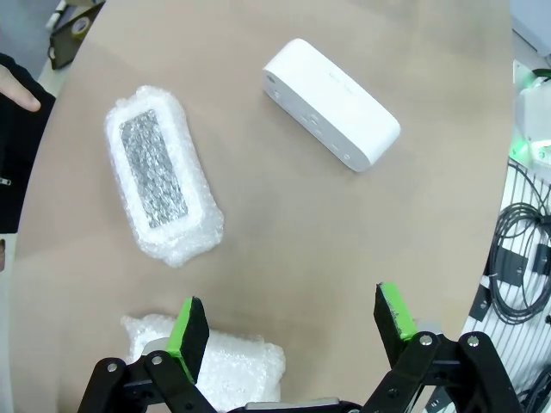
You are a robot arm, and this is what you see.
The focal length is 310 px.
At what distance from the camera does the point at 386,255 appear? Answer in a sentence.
The distance from the camera to the point at 386,255 comes out to 0.329 m.
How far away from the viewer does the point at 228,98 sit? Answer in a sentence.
The point at 228,98 appears at a camera distance of 0.329 m.
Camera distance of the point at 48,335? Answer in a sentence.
The z-distance from the camera to the point at 48,335 is 0.318 m.
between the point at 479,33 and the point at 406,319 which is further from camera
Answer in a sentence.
Of the point at 479,33 and the point at 406,319, the one sitting further away is the point at 479,33.
